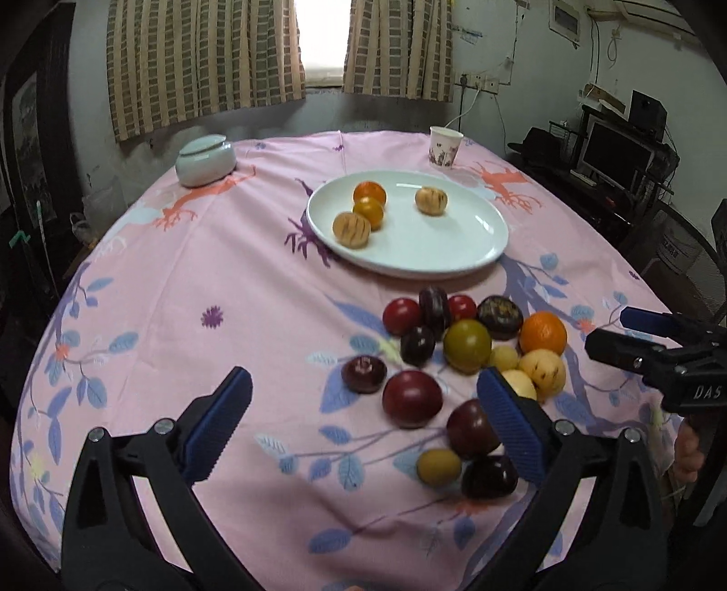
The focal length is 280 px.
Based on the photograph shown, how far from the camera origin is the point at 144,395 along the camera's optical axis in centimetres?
17.0

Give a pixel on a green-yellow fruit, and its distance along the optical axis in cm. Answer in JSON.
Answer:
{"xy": [466, 344], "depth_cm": 19.2}

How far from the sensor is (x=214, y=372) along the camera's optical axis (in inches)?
7.76

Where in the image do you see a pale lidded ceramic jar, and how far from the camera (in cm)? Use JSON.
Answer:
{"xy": [206, 162], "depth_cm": 44.7}

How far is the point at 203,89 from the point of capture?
0.752 meters

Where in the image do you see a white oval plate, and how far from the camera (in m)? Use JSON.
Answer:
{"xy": [455, 245], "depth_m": 0.324}

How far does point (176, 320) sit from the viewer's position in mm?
230

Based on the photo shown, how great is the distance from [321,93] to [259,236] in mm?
984

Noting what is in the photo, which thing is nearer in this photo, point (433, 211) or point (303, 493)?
point (303, 493)

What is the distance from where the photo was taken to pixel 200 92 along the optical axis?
2.515ft

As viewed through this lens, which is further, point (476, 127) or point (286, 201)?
point (476, 127)

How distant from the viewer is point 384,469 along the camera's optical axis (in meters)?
0.151

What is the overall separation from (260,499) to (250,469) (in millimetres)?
22

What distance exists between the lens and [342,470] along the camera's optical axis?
150 mm

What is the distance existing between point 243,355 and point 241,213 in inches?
9.82

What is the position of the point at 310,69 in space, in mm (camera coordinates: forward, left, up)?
(888, 221, 914)

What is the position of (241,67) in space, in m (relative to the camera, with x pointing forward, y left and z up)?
(0.687, 0.436, 0.789)

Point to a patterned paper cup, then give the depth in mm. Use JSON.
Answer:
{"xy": [445, 146], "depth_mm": 494}

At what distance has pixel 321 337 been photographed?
0.751 ft

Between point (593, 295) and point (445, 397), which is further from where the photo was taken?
point (593, 295)

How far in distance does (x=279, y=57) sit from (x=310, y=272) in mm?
991
